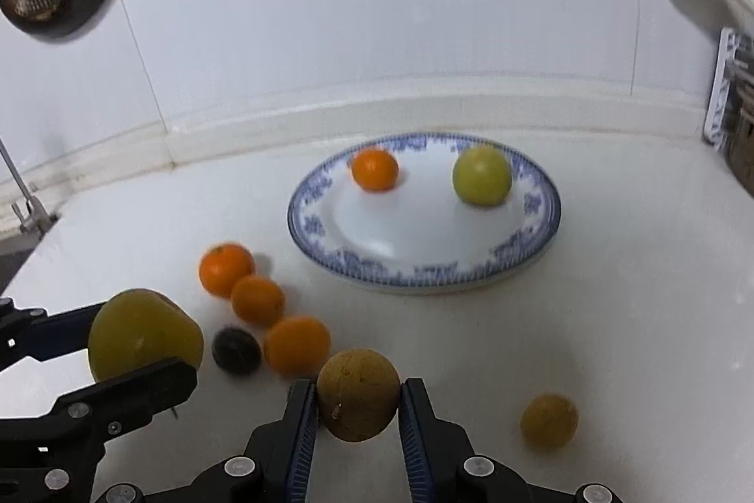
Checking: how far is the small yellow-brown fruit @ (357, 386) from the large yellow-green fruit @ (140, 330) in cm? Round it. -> 8 cm
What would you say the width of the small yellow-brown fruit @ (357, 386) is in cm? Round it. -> 2 cm
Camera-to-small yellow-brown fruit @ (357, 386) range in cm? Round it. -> 10 cm
